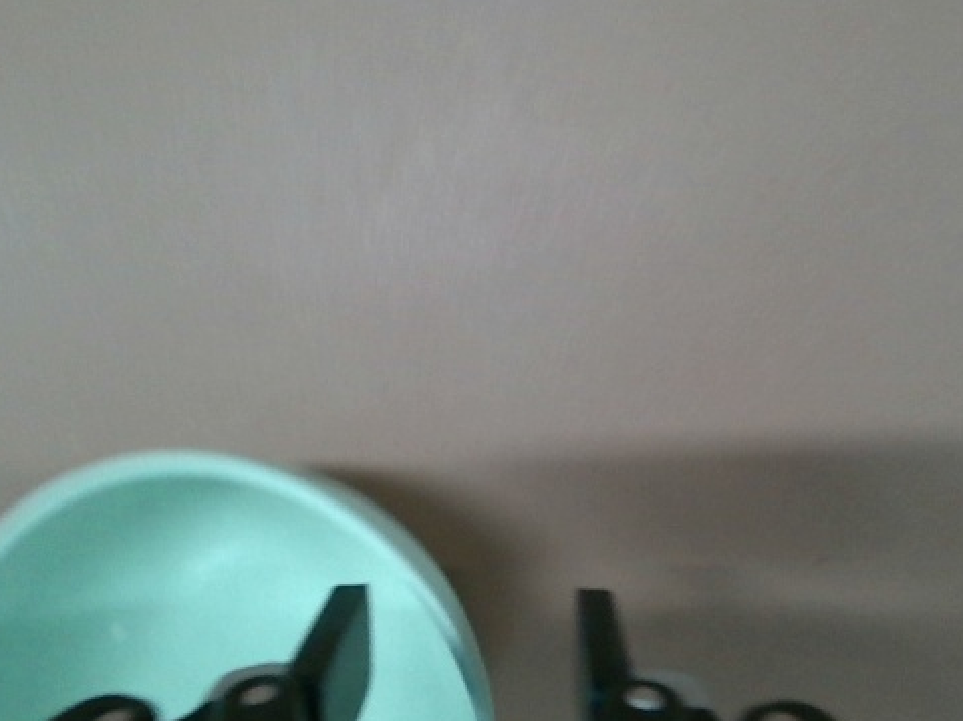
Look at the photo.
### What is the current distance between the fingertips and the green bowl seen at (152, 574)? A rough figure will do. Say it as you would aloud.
one hundred millimetres

